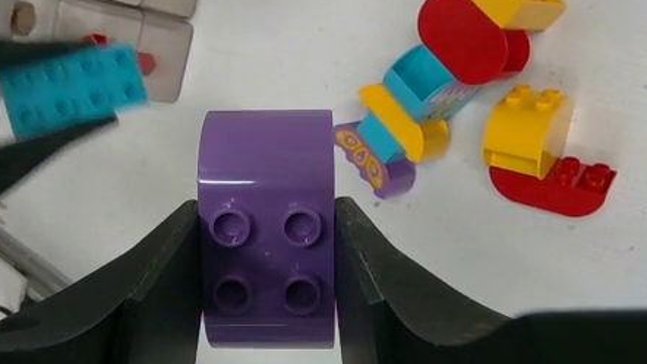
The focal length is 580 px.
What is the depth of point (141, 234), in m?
0.564
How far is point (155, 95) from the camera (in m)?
0.553
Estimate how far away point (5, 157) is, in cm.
24.4
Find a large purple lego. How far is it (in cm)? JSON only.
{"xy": [264, 161], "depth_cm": 13.5}
